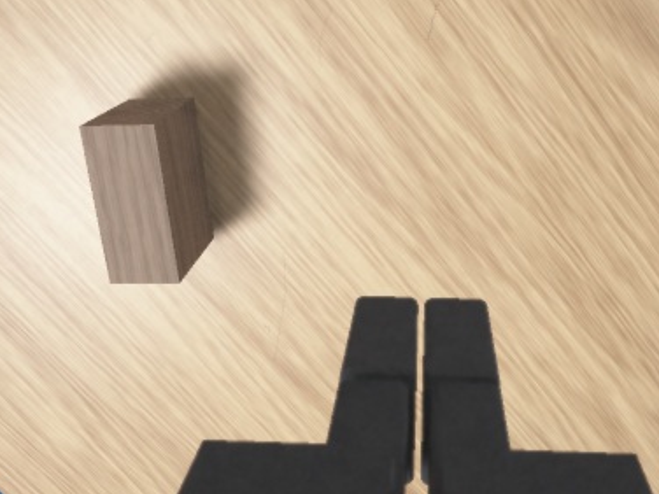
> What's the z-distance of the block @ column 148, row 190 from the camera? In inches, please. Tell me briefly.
Around 8.0 in.
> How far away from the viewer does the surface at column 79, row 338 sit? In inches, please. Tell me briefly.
Estimated at 10.5 in.
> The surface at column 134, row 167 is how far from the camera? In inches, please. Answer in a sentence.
It's 7.9 in away.
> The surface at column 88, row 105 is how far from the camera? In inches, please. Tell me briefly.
Roughly 9.1 in.
